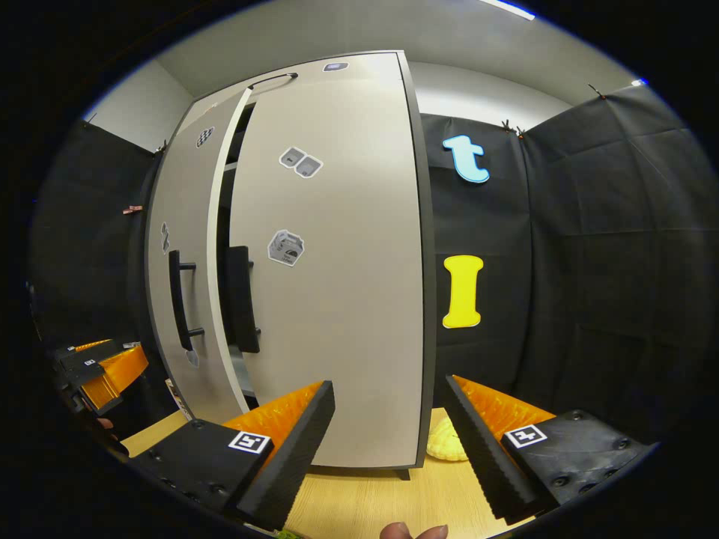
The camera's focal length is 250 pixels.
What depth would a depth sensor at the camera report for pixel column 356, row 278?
29.6 cm

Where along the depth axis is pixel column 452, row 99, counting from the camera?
95.9 cm

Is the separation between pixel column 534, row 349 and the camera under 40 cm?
nope

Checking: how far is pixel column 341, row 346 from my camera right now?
29.9 cm

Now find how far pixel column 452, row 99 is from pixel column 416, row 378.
149.9 cm

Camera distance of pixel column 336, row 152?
29.6 cm

